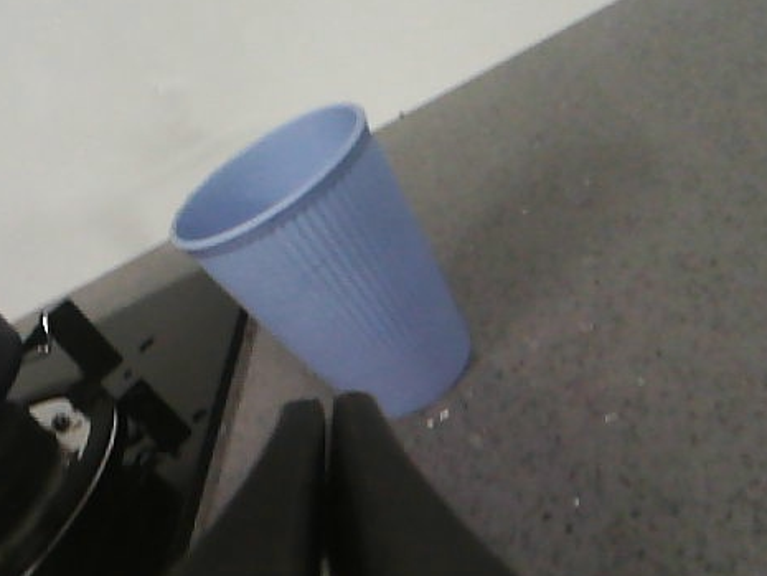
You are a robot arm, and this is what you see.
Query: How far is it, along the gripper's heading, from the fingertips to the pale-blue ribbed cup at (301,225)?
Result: 142 millimeters
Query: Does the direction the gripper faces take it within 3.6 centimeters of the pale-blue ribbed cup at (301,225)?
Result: Yes
